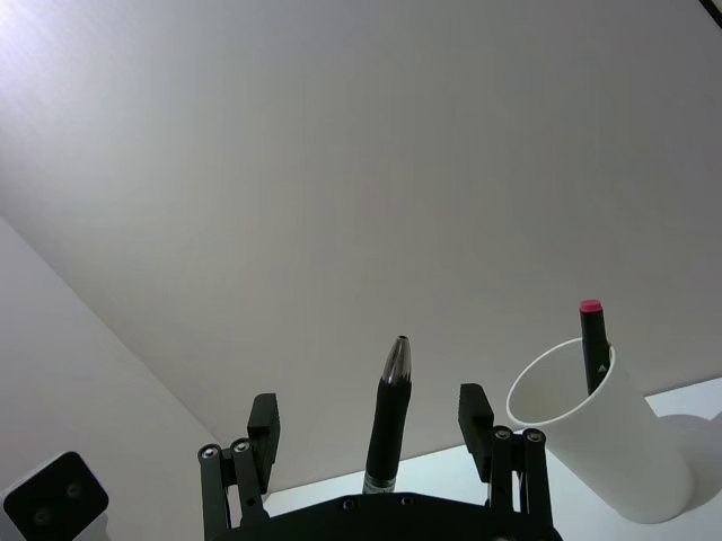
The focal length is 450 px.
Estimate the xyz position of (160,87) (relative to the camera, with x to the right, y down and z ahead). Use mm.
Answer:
(-218, -201, 482)

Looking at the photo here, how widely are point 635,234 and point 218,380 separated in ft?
2.120

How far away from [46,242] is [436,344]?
68.8 cm

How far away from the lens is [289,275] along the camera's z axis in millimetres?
557

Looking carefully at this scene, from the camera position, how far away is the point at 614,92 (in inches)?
11.89

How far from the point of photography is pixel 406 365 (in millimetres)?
157

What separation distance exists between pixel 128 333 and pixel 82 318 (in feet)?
0.295

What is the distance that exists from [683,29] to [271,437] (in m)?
0.328

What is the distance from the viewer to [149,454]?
0.708 meters

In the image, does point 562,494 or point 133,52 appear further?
point 133,52

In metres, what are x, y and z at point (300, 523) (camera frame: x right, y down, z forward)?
(-0.014, 0.060, 0.105)

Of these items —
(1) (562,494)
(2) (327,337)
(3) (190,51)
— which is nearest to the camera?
(1) (562,494)

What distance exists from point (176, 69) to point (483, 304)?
400 millimetres

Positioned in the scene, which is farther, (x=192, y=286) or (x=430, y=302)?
(x=192, y=286)

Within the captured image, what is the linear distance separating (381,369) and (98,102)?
48.0cm

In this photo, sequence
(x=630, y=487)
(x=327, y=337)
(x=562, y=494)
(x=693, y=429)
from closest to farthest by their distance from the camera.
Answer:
(x=630, y=487) < (x=693, y=429) < (x=562, y=494) < (x=327, y=337)

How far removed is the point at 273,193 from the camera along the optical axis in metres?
0.494

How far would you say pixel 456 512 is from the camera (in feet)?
0.346

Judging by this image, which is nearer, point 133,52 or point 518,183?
point 518,183

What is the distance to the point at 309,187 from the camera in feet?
1.550

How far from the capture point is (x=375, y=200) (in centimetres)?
44.5

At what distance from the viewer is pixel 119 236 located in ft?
2.165

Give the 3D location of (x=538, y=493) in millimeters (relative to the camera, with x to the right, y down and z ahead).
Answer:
(54, 67, 133)
